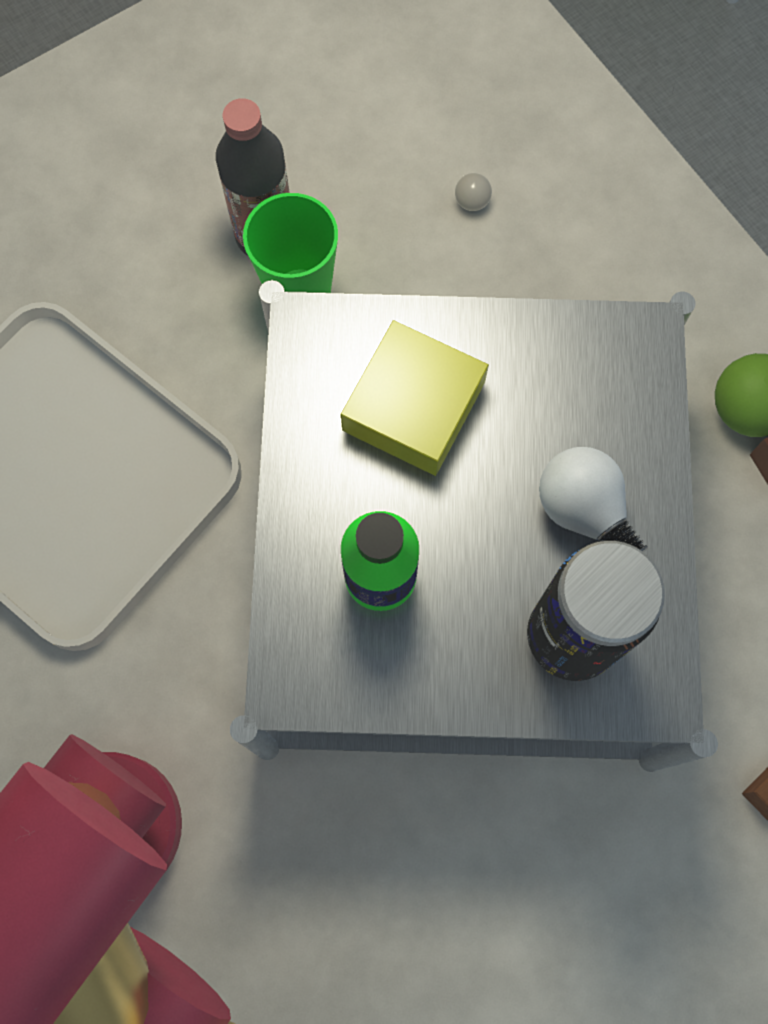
distance from the ball seen at column 473, row 191 to the tray seen at column 94, row 478 (cm)	43
3D distance between the bottle seen at column 248, row 163 and the point at column 613, row 952 (cm)	70
distance from camera to the bottle seen at column 248, row 163 (cm)	93
real distance the point at column 314, row 568 to the cup seen at column 293, row 242 (cm)	35
the point at column 488, row 707–the point at column 530, row 496 distance (cm)	16
the tray seen at column 94, row 478 range from camera (cm)	100
the point at column 353, row 648 to the point at column 92, row 969 dist (cm)	31
depth at the cup seen at column 293, row 242 (cm)	102
